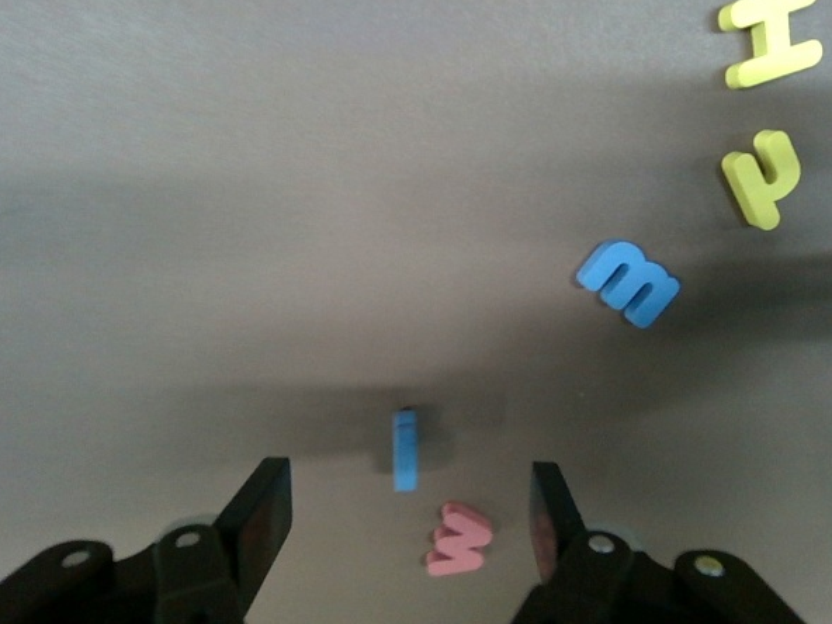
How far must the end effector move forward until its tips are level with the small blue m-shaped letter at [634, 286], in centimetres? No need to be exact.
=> ~6 cm
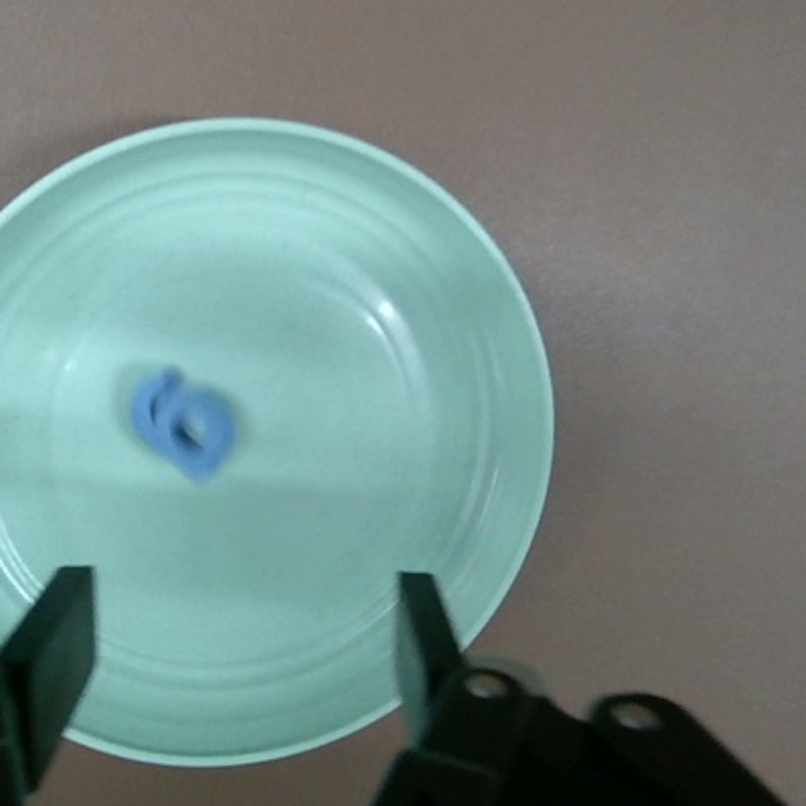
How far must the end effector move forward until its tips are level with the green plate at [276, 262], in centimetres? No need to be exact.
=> ~9 cm
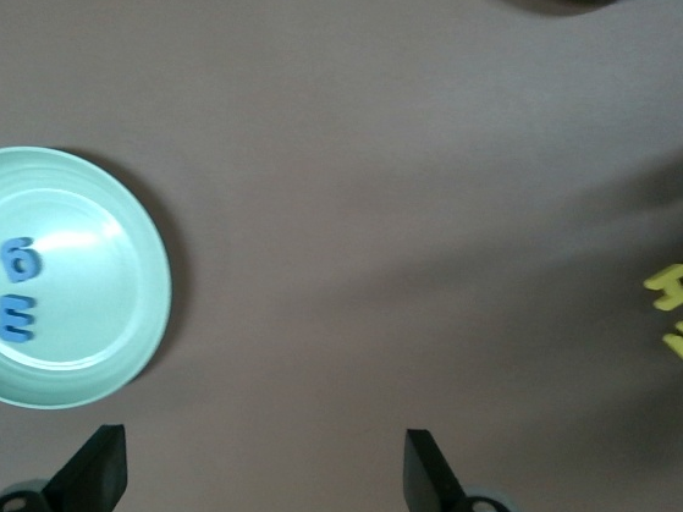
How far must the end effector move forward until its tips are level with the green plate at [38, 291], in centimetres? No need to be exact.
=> ~21 cm
